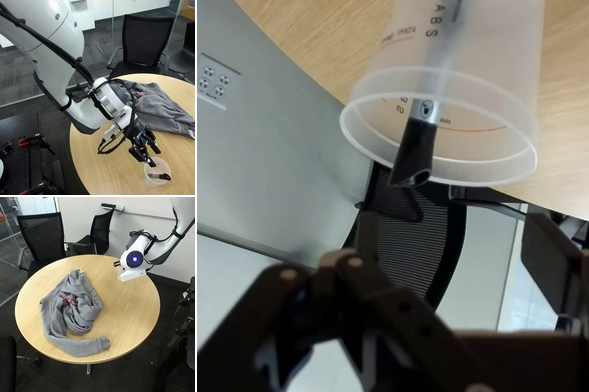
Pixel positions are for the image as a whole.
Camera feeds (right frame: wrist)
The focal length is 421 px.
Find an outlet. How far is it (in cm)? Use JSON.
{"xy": [212, 81], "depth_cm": 119.1}
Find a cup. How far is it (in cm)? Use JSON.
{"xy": [489, 85], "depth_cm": 15.2}
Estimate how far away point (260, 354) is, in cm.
8.8
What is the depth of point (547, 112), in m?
0.352
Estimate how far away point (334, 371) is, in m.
1.375
